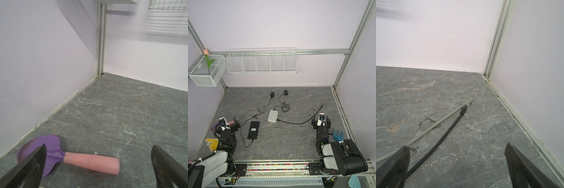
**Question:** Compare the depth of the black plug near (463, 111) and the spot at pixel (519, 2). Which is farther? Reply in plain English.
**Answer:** My answer is the spot at pixel (519, 2).

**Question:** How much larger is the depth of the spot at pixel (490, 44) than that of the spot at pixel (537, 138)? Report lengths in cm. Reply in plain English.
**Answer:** by 18.3 centimetres

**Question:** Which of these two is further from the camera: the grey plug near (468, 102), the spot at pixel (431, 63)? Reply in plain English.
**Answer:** The spot at pixel (431, 63) is deeper.

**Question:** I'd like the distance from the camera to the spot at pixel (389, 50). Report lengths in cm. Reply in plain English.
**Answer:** It's 42.2 centimetres away.

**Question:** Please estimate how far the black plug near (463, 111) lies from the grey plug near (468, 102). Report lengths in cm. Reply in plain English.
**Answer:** Best guess: 4.4 centimetres.

